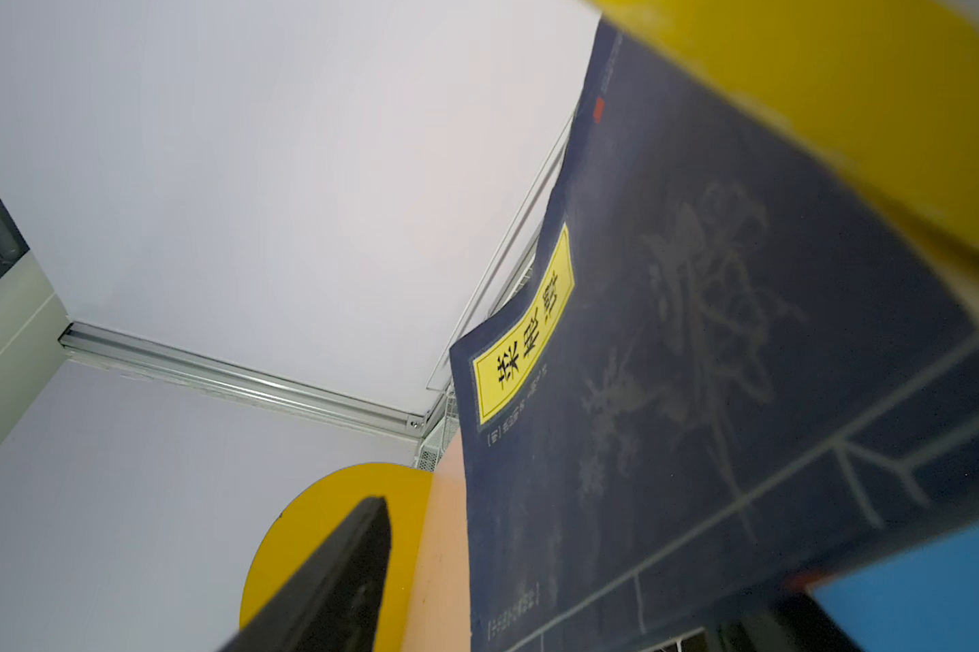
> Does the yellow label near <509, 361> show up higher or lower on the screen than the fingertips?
higher
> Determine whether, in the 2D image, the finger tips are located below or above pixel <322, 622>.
above
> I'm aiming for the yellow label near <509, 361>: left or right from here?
left
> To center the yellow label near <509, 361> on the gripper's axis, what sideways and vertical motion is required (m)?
left by 0.010 m, down by 0.023 m
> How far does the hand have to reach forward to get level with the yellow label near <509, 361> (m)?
approximately 0.077 m
